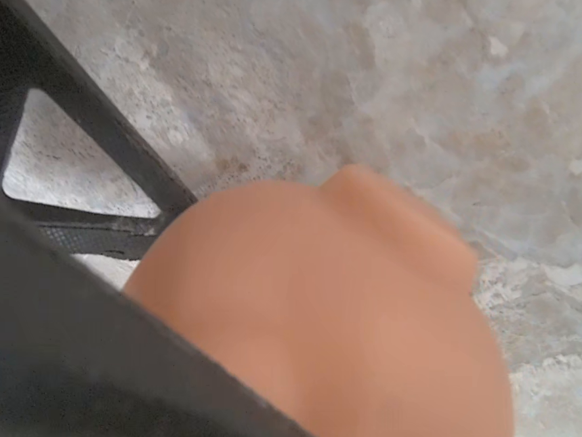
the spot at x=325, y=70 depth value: 180 mm
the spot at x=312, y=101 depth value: 180 mm
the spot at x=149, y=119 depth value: 172 mm
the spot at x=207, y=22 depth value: 174 mm
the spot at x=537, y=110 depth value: 191 mm
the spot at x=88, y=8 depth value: 169 mm
